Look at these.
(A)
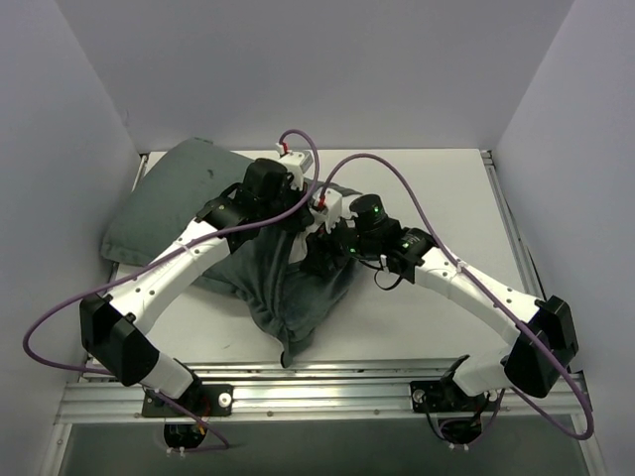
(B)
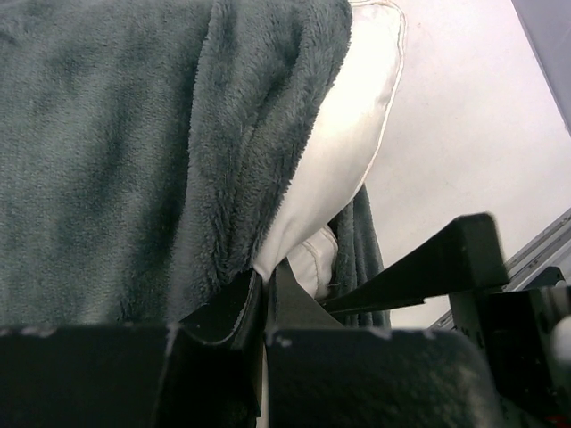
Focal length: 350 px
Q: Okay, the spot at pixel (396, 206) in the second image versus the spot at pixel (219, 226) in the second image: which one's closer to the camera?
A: The spot at pixel (219, 226) in the second image.
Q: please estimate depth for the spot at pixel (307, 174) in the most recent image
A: Roughly 136 mm.
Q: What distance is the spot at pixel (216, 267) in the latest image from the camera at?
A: Roughly 125 mm.
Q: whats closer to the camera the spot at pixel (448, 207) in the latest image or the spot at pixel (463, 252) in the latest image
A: The spot at pixel (463, 252) in the latest image.
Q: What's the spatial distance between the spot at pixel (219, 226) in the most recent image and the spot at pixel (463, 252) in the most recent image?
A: Roughly 84 mm.
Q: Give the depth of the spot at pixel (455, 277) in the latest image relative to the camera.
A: Roughly 119 mm.
